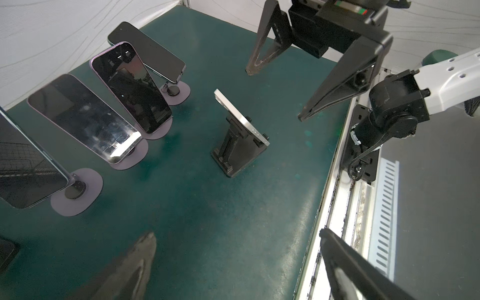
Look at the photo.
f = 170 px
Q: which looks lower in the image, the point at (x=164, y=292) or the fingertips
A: the point at (x=164, y=292)
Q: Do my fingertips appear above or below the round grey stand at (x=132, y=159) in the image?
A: below
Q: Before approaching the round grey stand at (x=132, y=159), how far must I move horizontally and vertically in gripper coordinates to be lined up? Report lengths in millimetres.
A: left: 216 millimetres; down: 99 millimetres
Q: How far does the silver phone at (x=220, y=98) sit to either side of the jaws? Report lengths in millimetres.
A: left: 18 millimetres
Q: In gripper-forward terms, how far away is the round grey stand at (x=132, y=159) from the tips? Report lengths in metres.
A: 0.246 metres
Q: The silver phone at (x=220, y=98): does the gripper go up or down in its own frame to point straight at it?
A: up
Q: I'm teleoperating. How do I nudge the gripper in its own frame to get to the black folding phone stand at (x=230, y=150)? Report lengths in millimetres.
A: left: 7 millimetres; down: 64 millimetres; forward: 216 millimetres
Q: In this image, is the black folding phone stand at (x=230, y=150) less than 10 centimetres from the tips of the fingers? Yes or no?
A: no
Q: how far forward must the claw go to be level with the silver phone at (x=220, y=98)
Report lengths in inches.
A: 6.5 inches
